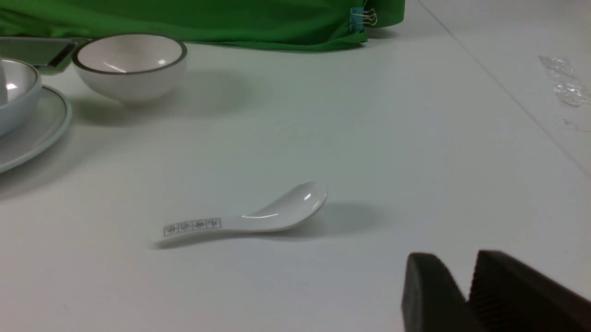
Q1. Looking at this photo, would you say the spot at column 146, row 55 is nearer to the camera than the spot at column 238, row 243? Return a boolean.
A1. false

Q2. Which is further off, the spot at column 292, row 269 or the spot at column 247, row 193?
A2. the spot at column 247, row 193

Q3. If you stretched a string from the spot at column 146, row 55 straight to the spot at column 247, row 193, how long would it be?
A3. 23.6 cm

